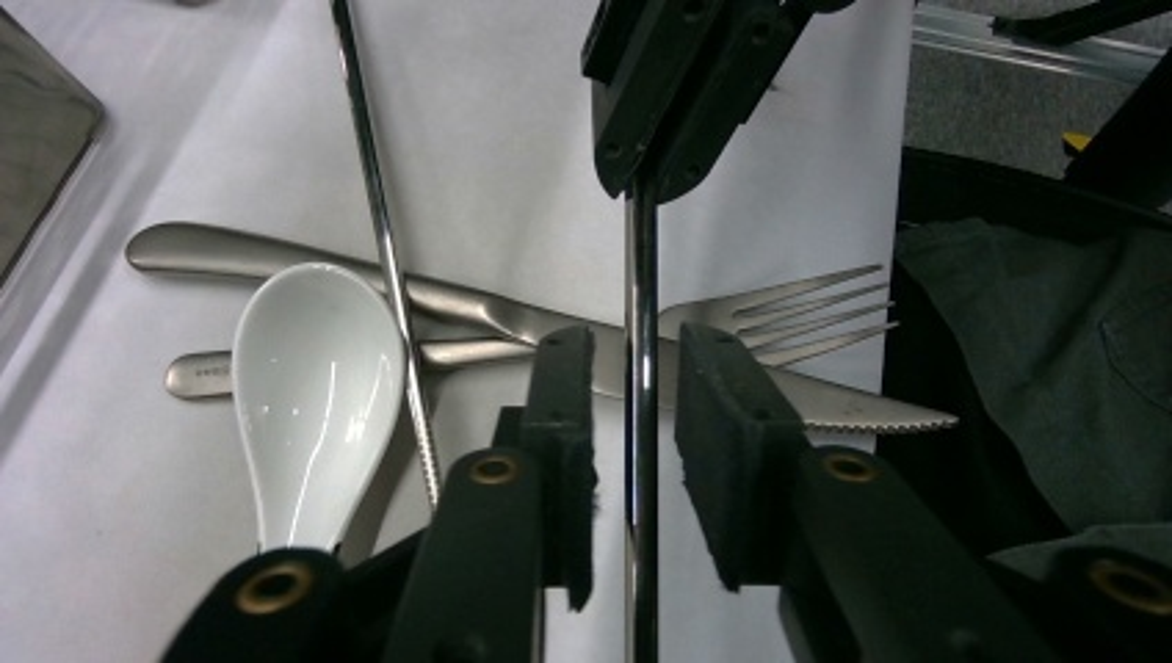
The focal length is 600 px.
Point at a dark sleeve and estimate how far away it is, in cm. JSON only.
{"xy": [1051, 360], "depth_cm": 22.4}
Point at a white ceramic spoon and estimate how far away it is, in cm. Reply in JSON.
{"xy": [310, 385], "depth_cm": 16.0}
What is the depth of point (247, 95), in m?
0.195
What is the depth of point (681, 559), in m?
0.153
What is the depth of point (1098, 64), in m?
1.063
